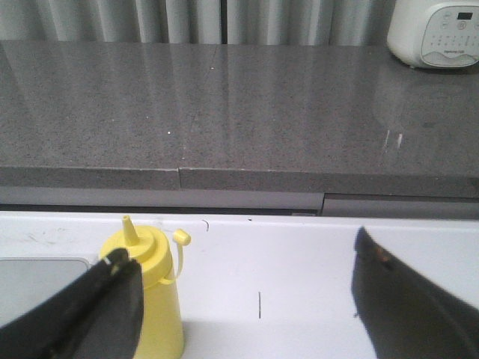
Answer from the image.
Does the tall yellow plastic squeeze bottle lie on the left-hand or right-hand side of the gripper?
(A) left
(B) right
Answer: (A)
